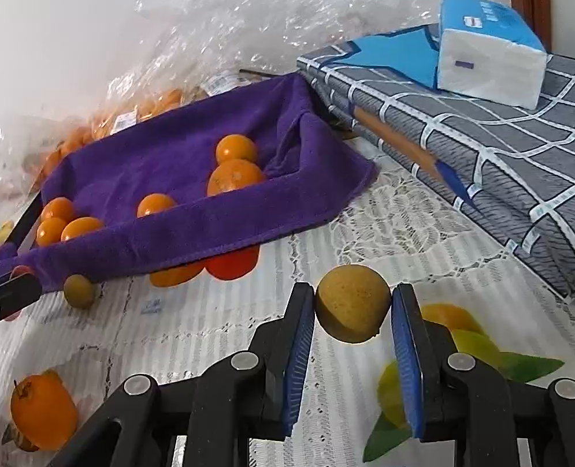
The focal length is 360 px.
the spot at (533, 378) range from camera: 11 centimeters
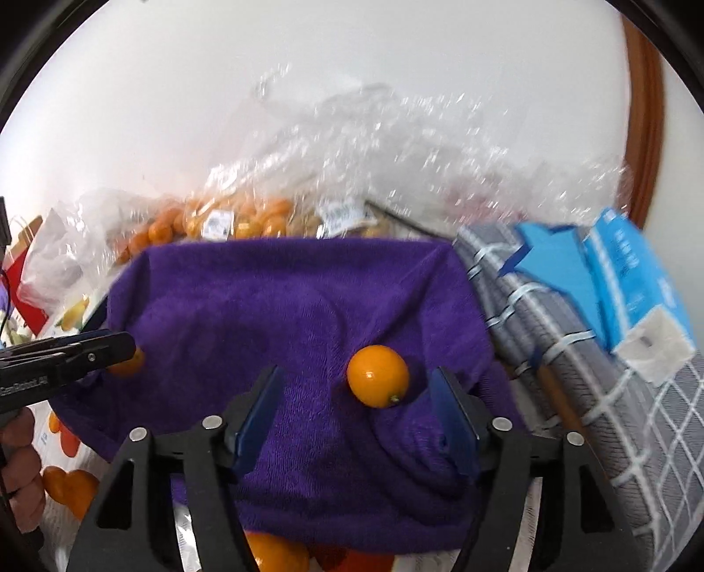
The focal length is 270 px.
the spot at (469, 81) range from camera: 25 centimeters
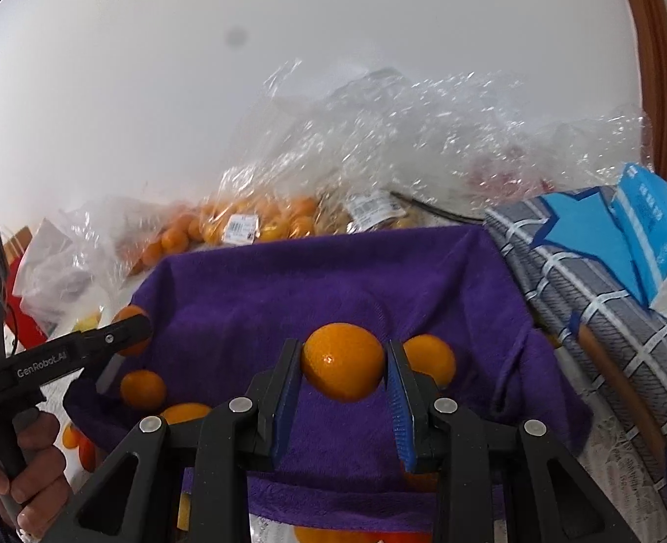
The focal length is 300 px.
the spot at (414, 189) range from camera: 30 centimeters
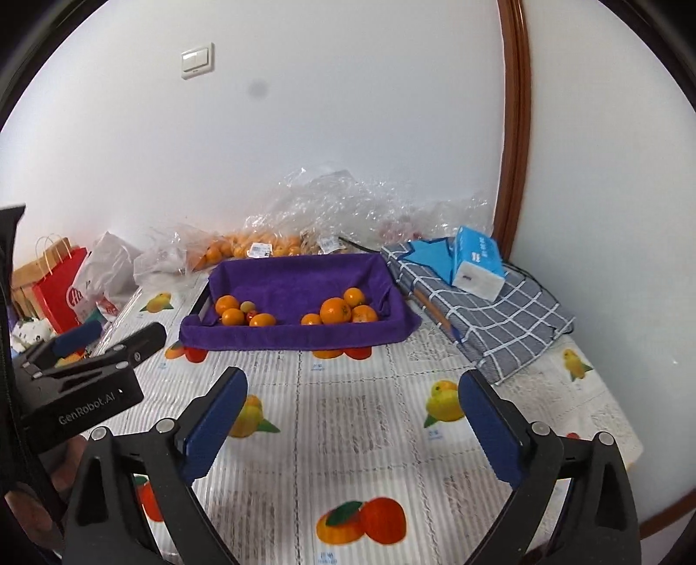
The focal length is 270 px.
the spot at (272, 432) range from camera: 26 centimeters
